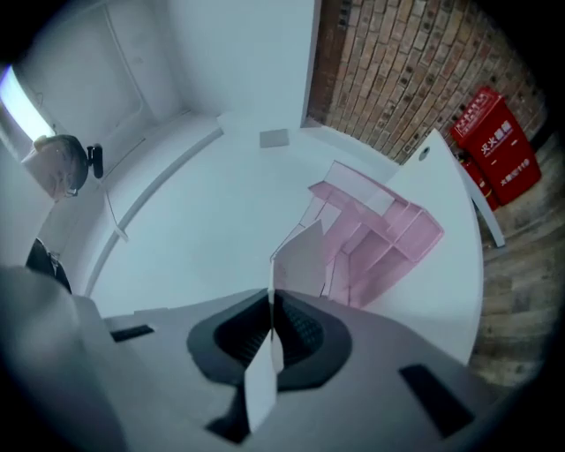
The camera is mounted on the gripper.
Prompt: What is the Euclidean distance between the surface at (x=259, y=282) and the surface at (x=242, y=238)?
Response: The surface at (x=259, y=282) and the surface at (x=242, y=238) are 23.9 centimeters apart.

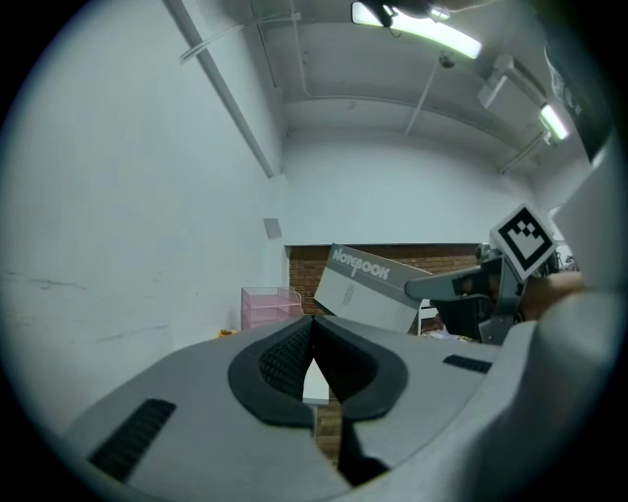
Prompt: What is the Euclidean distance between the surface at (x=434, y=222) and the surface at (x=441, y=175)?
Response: The surface at (x=434, y=222) and the surface at (x=441, y=175) are 74.5 centimeters apart.

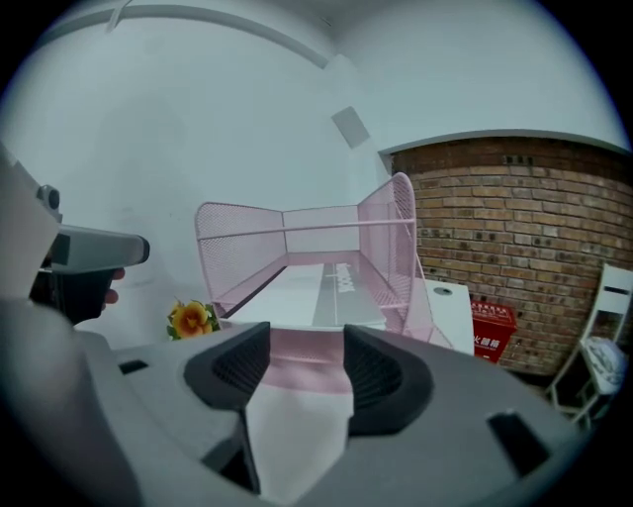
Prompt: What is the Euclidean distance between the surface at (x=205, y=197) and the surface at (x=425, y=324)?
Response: The surface at (x=205, y=197) and the surface at (x=425, y=324) are 59.6 centimeters apart.

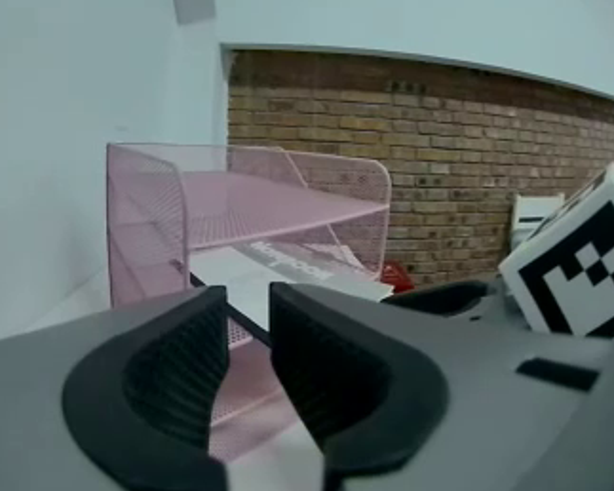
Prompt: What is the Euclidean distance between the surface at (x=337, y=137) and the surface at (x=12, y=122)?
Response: The surface at (x=337, y=137) and the surface at (x=12, y=122) are 107.2 centimeters apart.

